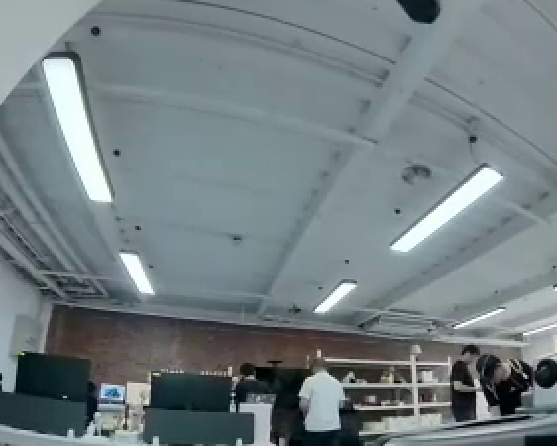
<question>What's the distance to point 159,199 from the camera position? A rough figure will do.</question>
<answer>It's 116 in away.</answer>
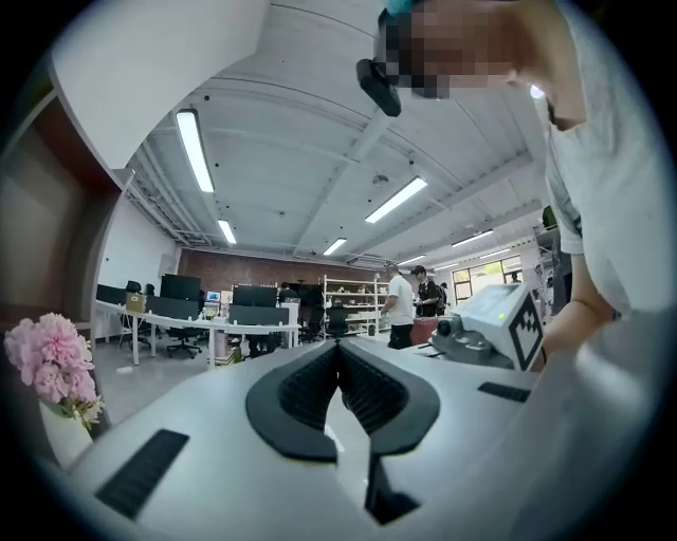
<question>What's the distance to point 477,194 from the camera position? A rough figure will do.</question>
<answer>It's 80 in away.</answer>
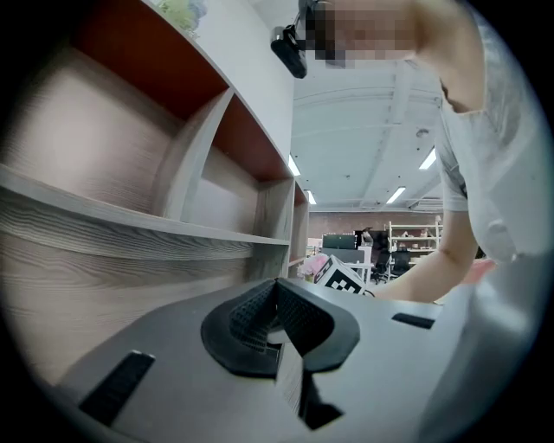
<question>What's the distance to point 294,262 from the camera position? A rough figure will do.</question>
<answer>It's 17 in away.</answer>
